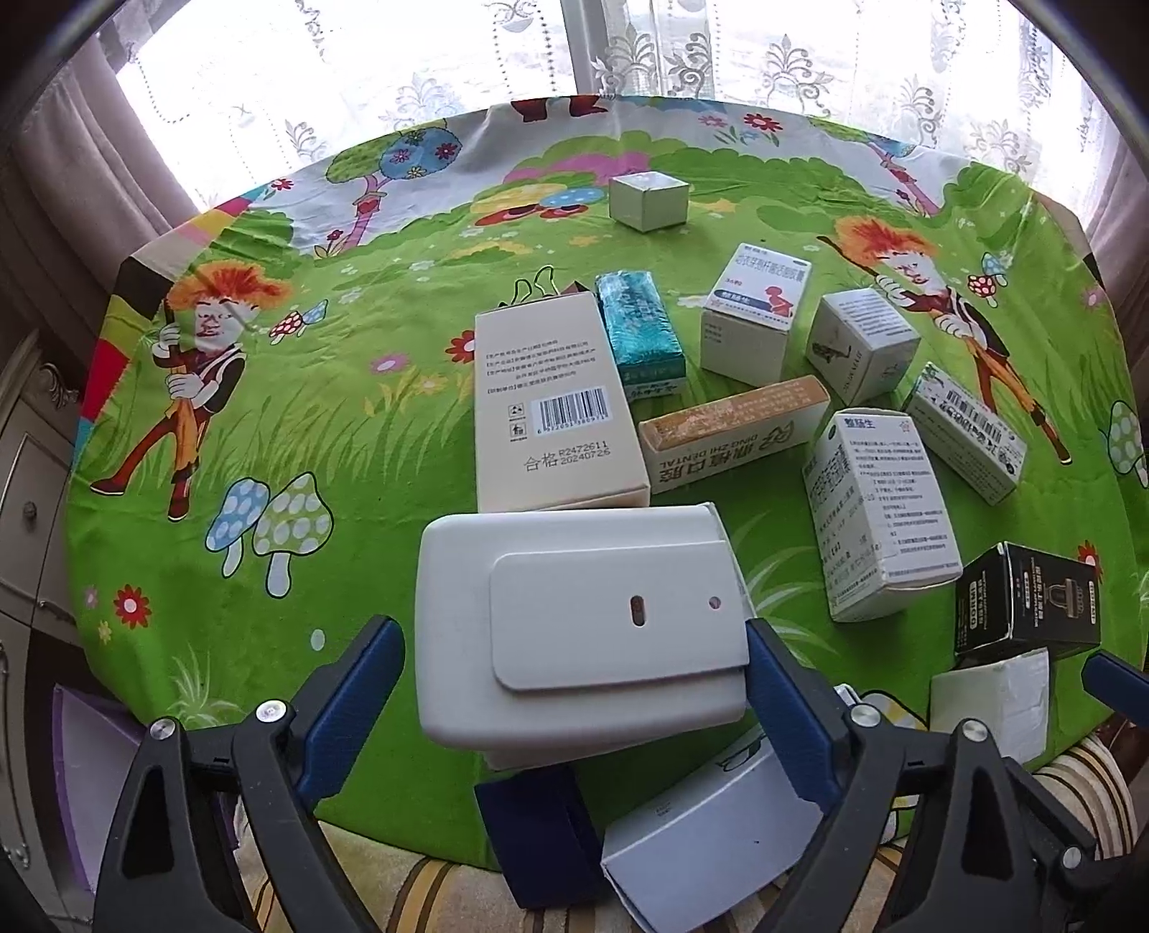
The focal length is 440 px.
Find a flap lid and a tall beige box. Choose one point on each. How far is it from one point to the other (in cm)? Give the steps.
Flap lid: pixel (581, 619), depth ~ 10.1 cm
Tall beige box: pixel (547, 402), depth ~ 14.3 cm
Offset across the image ~ 6.0 cm
Depth offset = 14.3 - 10.1 = 4.2 cm
Distance = sqrt(offset across the image**2 + depth offset**2) = sqrt(6.0**2 + 4.2**2) = 7.3 cm
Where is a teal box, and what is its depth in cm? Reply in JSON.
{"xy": [638, 331], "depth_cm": 18.6}
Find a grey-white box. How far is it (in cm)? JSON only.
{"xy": [709, 826], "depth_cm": 8.5}
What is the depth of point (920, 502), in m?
0.12
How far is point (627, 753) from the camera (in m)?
0.13
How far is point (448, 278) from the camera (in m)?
0.28
